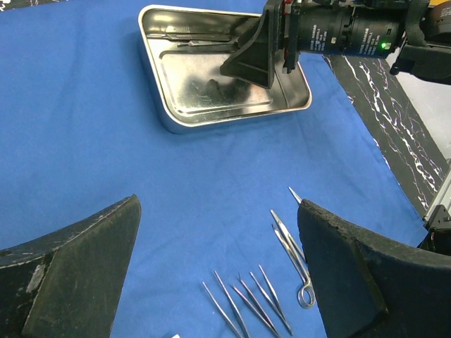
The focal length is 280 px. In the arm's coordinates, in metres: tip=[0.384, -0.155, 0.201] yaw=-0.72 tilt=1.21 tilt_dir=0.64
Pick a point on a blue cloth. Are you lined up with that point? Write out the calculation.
Blue cloth: at (85, 144)
Spot straight below the gripper: (140, 229)
Error right in the picture ≈ -0.066 m
Error up in the picture ≈ 0.087 m
Picture right, in the arm's axes = (cos(yaw), sin(yaw)) = (cos(-0.72), sin(-0.72)) = (0.752, -0.659)
Picture up, in the arm's axes = (-sin(yaw), cos(yaw)) = (0.659, 0.752)
Move = error right * picture right + error up * picture up = -0.066 * (0.752, -0.659) + 0.087 * (0.659, 0.752) = (0.008, 0.109) m
Target = tip + move = (0.384, -0.155) + (0.008, 0.109) = (0.392, -0.046) m
Length of the move = sqrt(0.008^2 + 0.109^2) = 0.109 m
Lined up (within 0.02 m)? 0.109 >= 0.02, so no
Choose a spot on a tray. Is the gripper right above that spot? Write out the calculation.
Tray: at (194, 98)
Spot straight below the gripper: (140, 229)
Error right in the picture ≈ 0.058 m
Error up in the picture ≈ 0.176 m
Picture right, in the arm's axes = (cos(yaw), sin(yaw)) = (cos(-0.72), sin(-0.72)) = (0.752, -0.659)
Picture up, in the arm's axes = (-sin(yaw), cos(yaw)) = (0.659, 0.752)
Move = error right * picture right + error up * picture up = 0.058 * (0.752, -0.659) + 0.176 * (0.659, 0.752) = (0.160, 0.094) m
Target = tip + move = (0.384, -0.155) + (0.160, 0.094) = (0.544, -0.061) m
Length of the move = sqrt(0.160^2 + 0.094^2) = 0.186 m
Lined up (within 0.02 m)? 0.186 >= 0.02, so no
